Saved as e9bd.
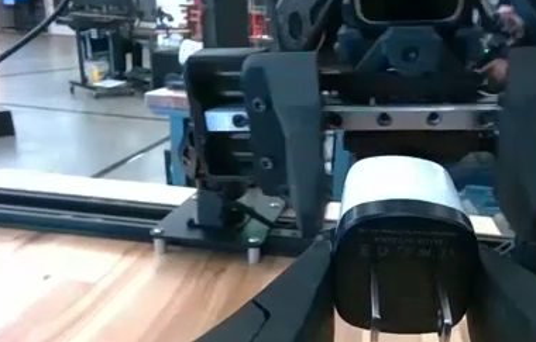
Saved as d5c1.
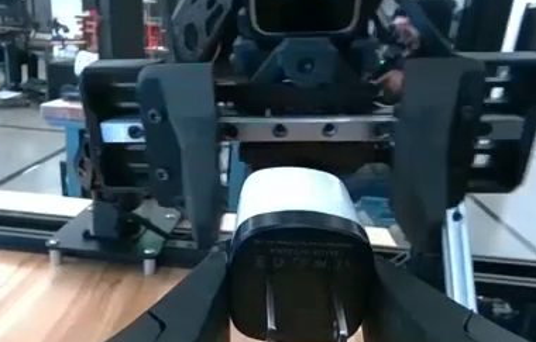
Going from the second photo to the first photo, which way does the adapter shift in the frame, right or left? right
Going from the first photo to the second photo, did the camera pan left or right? right
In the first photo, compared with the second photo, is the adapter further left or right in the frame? right
